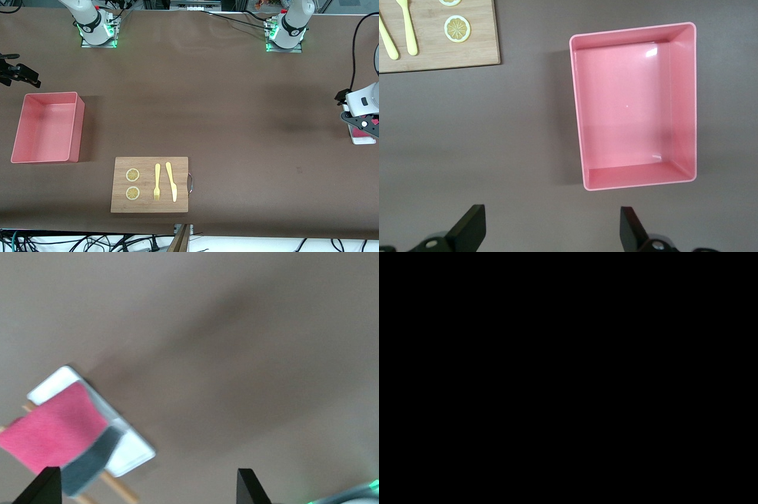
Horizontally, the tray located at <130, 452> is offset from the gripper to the left.
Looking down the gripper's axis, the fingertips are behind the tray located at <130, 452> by 15.9 inches.
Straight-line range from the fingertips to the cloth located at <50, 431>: 12.5 inches.
